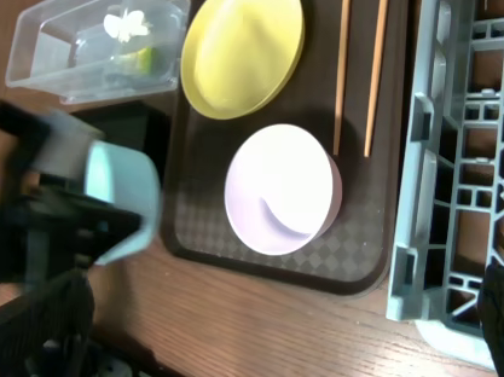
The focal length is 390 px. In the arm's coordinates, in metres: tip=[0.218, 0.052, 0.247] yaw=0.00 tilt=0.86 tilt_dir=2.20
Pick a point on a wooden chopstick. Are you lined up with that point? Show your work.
Wooden chopstick: pixel (382, 33)
Spot straight below the gripper: (466, 266)
Gap right in the picture ≈ -0.052 m
Gap up in the picture ≈ 0.212 m
Picture right, in the arm's axes = (cos(yaw), sin(yaw)) = (cos(0.00), sin(0.00)) = (1.000, 0.000)
Picture up, in the arm's axes = (-sin(yaw), cos(yaw)) = (0.000, 1.000)
Move = gap right * picture right + gap up * picture up = -0.052 * (1.000, 0.000) + 0.212 * (0.000, 1.000) = (-0.052, 0.212) m
Goal = tip + move = (0.218, 0.052) + (-0.052, 0.212) = (0.166, 0.264) m
Length of the move = sqrt((-0.052)^2 + 0.212^2) = 0.218 m
Lined up (within 0.02 m)? 0.218 >= 0.02, so no
